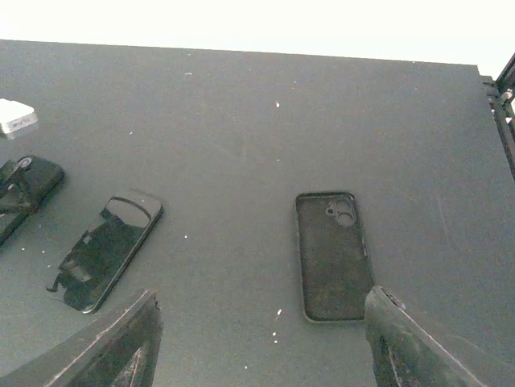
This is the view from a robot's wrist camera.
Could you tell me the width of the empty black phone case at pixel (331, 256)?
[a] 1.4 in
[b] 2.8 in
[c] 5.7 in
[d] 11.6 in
b
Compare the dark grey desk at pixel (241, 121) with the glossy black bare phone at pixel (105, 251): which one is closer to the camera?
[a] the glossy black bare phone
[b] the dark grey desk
a
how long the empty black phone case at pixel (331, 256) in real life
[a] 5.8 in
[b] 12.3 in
a
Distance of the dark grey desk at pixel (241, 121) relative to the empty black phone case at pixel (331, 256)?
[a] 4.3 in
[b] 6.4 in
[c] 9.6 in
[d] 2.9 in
c
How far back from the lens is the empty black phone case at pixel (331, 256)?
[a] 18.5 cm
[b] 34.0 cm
b
